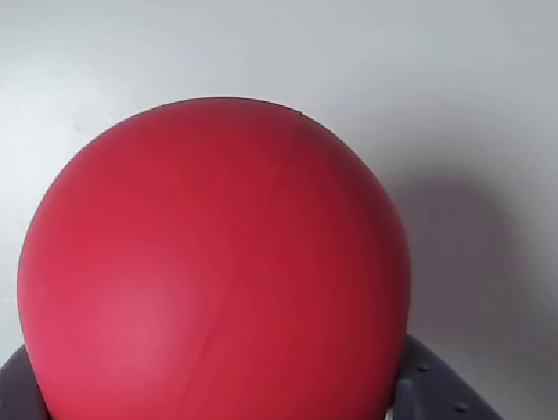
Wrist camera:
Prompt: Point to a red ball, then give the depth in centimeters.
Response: 213,304, 9.6 cm

